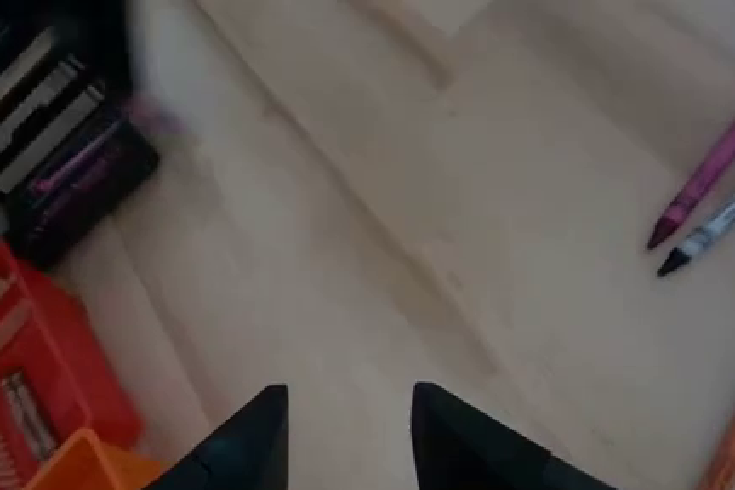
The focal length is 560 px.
Q1. is the robot's hand on the left or right of the orange basket seen at (89, 473) in this shot?
a. left
b. right
A1. b

Q2. Straight-line from the fingertips, is the red basket seen at (7, 327) further than 10 in away?
a. Yes
b. No
A2. a

Q3. Tell me whether the orange basket seen at (89, 473) needs to go down or up in the image to reach the red basket seen at (7, 327).
a. down
b. up
A3. b

